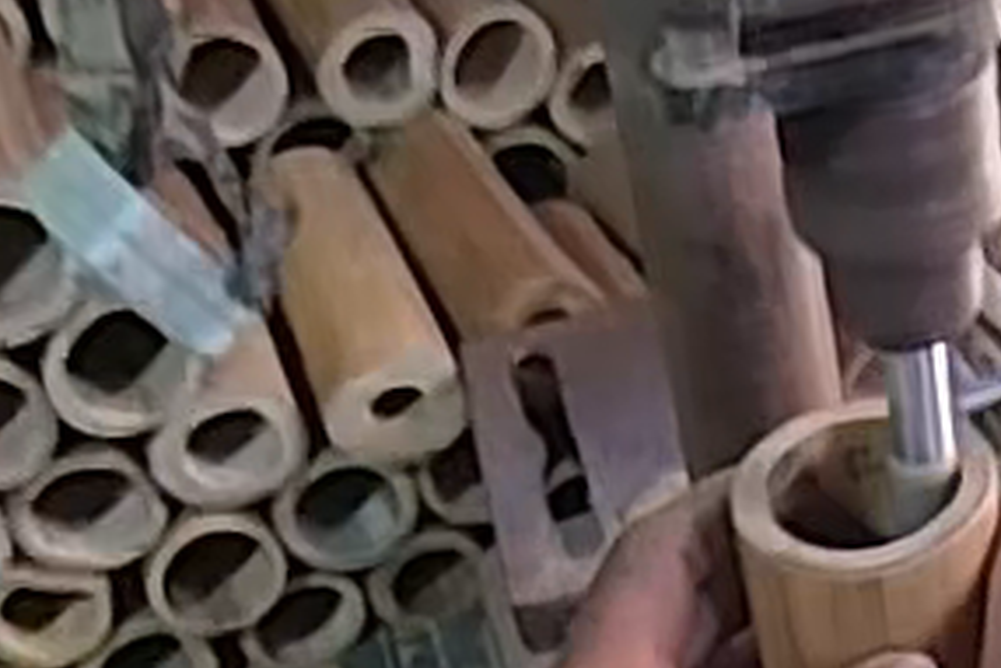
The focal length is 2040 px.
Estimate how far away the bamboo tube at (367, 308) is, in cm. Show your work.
Endpoints: (297, 148), (413, 464)
True size ~ 13.6 cm
Apparent size = sqrt((413 - 297)**2 + (464 - 148)**2) = 337 px
Distance from the camera = focal length * true size / apparent size = 2040 * 13.6 / 337 = 82.3 cm
